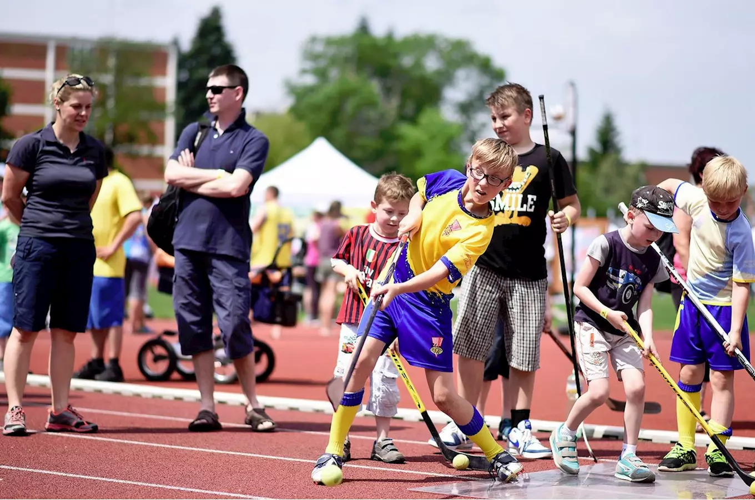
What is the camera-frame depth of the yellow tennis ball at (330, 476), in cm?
1003.9
